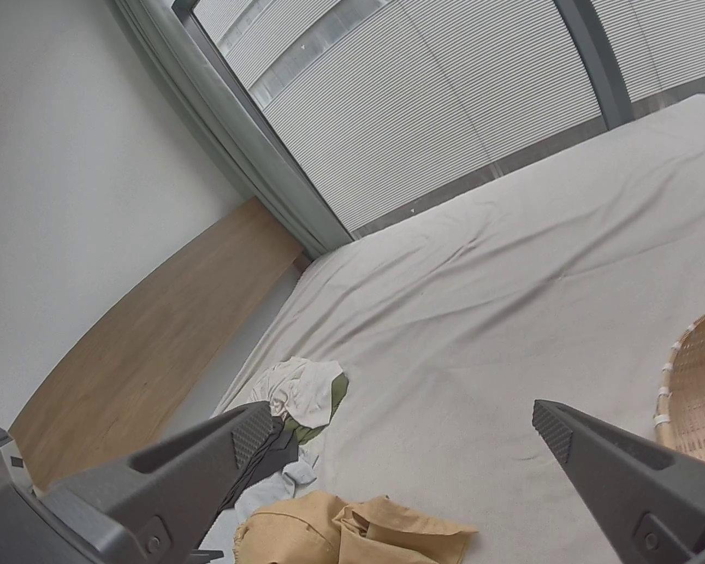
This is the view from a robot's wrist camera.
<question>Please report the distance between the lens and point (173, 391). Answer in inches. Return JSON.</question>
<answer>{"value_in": 35.4}</answer>
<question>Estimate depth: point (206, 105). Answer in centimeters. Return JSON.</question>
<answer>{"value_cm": 115.9}</answer>
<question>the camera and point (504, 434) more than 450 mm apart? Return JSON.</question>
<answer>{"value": false}</answer>
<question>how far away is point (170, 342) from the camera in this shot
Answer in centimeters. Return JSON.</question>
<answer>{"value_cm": 95.4}</answer>
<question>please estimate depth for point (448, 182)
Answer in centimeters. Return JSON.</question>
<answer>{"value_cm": 115.9}</answer>
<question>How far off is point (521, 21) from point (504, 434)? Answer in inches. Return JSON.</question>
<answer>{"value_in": 50.3}</answer>
